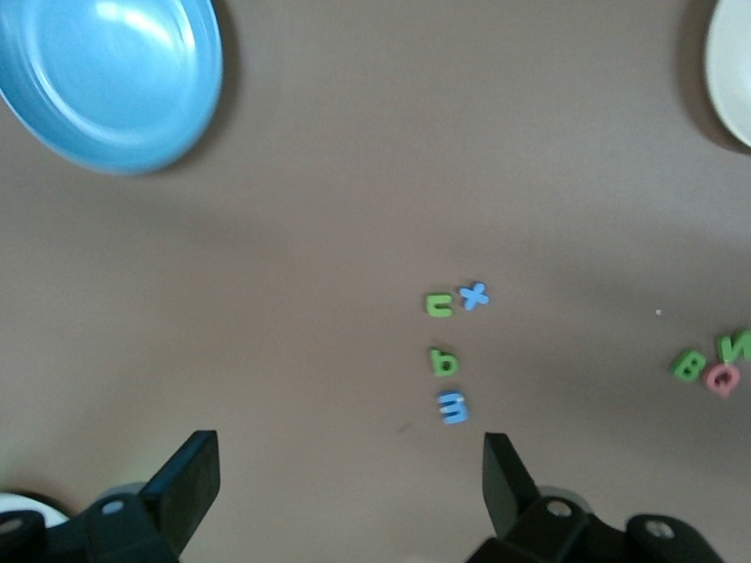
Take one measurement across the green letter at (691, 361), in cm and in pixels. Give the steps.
Physical size ~ 3.4 cm
Endpoints: (679, 379), (698, 352)
Size in pixels = sqrt((698 - 679)**2 + (379 - 352)**2) = 33 px
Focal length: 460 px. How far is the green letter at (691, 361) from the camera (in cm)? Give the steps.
Depth = focal length * physical size / size in pixels = 460 * 3.4 / 33 = 47.4 cm
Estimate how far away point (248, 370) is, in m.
0.487
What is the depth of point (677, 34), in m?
0.381
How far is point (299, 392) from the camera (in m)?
0.495
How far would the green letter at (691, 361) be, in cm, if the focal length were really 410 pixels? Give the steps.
Depth = focal length * physical size / size in pixels = 410 * 3.4 / 33 = 42.2 cm
